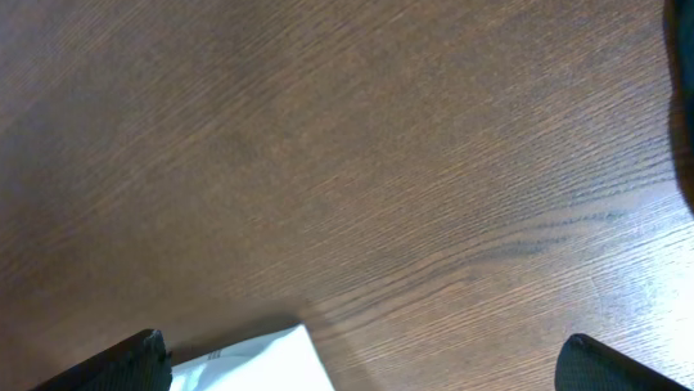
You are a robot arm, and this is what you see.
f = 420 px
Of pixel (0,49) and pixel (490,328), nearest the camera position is pixel (490,328).
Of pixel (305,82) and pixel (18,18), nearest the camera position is pixel (305,82).
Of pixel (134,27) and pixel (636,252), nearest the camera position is pixel (636,252).
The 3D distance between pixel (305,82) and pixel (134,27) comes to 5.4 inches.
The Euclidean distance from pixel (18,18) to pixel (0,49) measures 1.3 inches.
